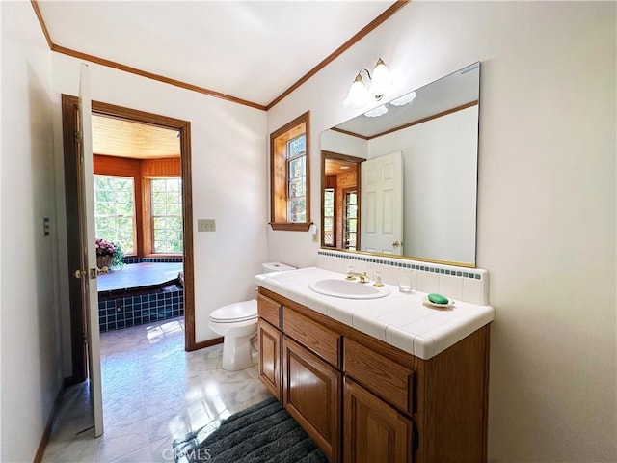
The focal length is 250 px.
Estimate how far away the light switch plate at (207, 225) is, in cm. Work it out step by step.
Opposite edges: (197, 225), (215, 225)
Physical span ≈ 17.7 cm
Span in the image = 215 - 197 = 18 px
Distance from the camera = focal length · physical span / span in the image = 250 · 17.7 / 18 = 245.8 cm
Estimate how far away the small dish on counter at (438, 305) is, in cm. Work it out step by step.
Opposite edges: (422, 301), (454, 305)
Physical span ≈ 13.9 cm
Span in the image = √((454 - 422)² + (305 - 301)²) = 32 px
Distance from the camera = focal length · physical span / span in the image = 250 · 13.9 / 32 = 108.6 cm
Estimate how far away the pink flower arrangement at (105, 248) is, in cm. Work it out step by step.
Opposite edges: (95, 248), (115, 248)
Physical span ≈ 30.3 cm
Span in the image = 115 - 95 = 20 px
Distance from the camera = focal length · physical span / span in the image = 250 · 30.3 / 20 = 378.8 cm
